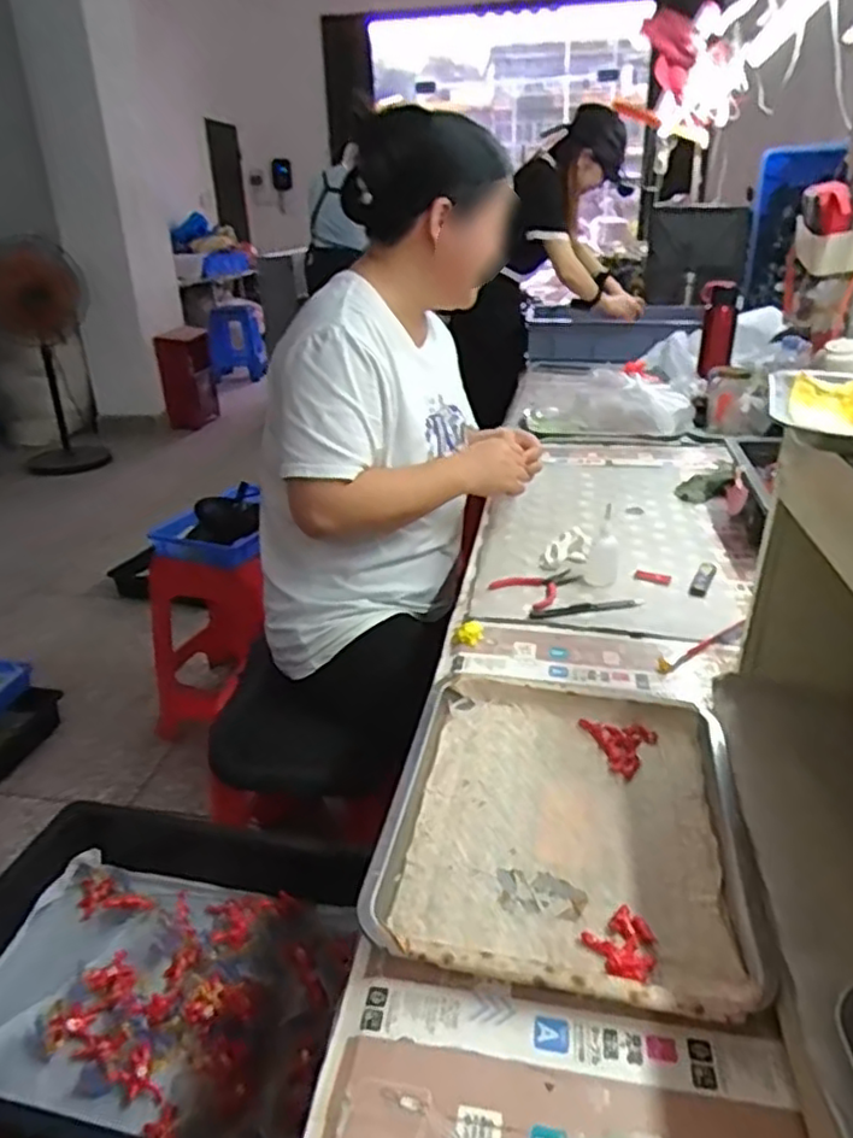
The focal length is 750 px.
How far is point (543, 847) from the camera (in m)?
0.578
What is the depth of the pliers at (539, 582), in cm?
94.1
